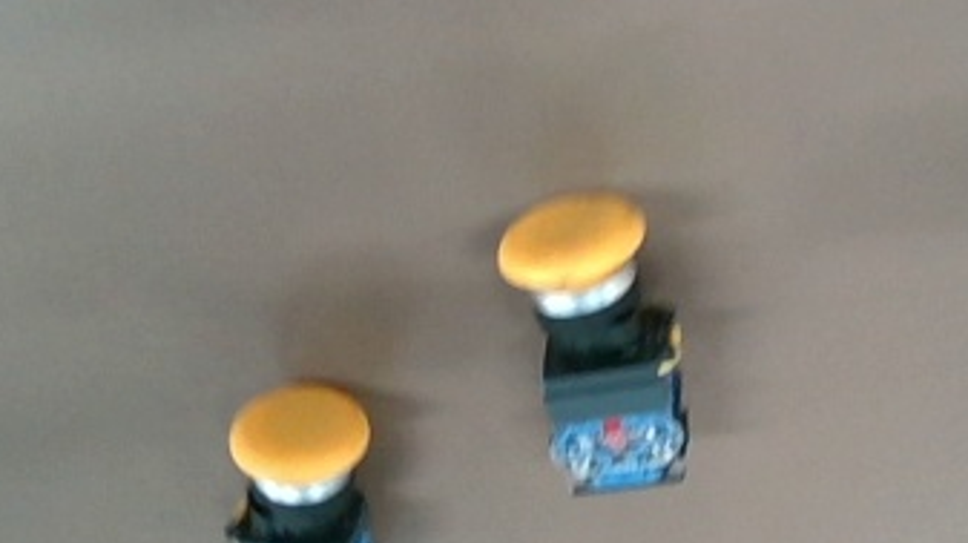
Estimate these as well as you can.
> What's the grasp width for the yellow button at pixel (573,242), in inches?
about 1.5 inches
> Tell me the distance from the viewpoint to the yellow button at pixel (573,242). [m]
about 0.286 metres
